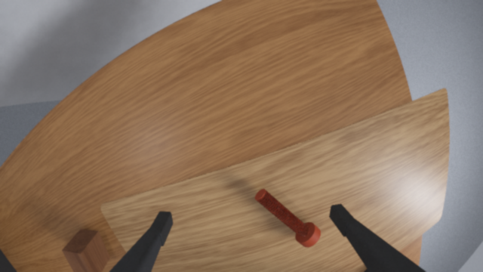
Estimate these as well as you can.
Getting the TCP in line with the bolt takes 51 millimetres to the right and 64 millimetres down.
From the wrist cam's viewpoint, getting the tool on the block means going down.
In the gripper's frame, point (401, 202) sits relative to its pointing line, up or down, at 86 millimetres down.
Along the tool axis, the block sits beyond the tool tip by 56 millimetres.
The axial distance from the jaws to the bolt is 89 millimetres.
Seen from the wrist camera, the block is offset from the fingertips by 201 millimetres to the left.
To be level with point (381, 59), the gripper must still advance 121 millimetres.
